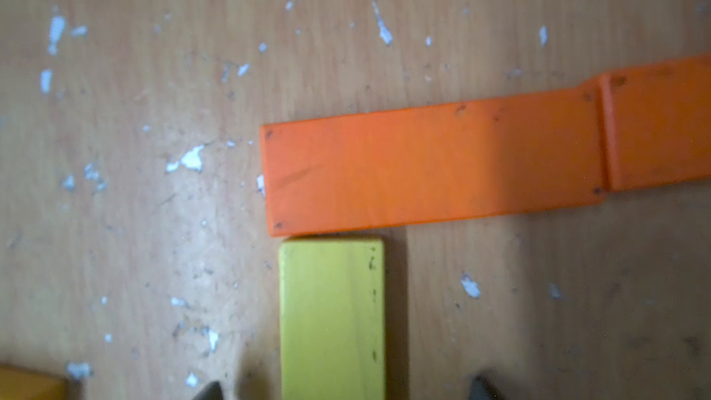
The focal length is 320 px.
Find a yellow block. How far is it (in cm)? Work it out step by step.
Pixel: (331, 270)
Opposite edges: (281, 371), (383, 369)
Span in the image = √((383 - 281)² + (371 - 369)²) = 102 px
Actual span ≈ 2.8 cm
Depth = focal length · actual span / span in the image = 320 · 2.8 / 102 = 8.8 cm
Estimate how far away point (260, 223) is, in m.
0.098
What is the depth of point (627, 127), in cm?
7.9
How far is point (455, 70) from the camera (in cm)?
9.3
